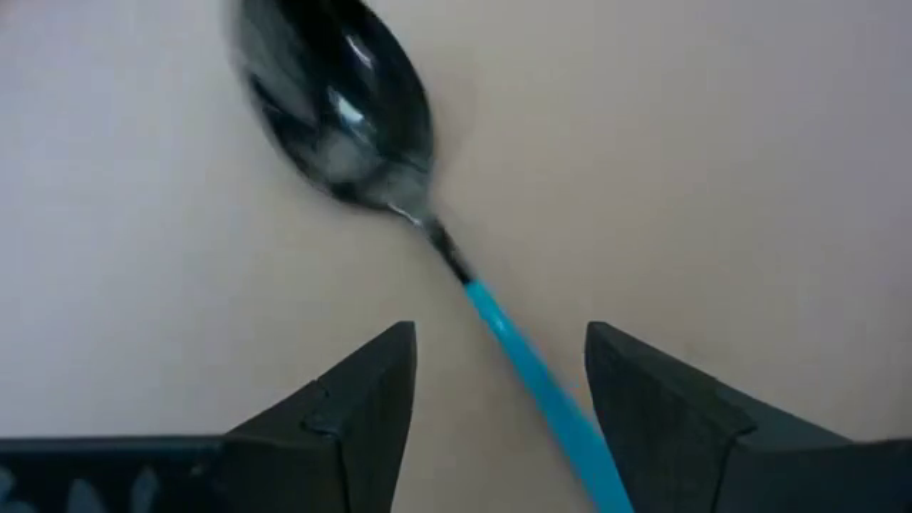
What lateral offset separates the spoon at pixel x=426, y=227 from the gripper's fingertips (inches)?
left 0.8 inches
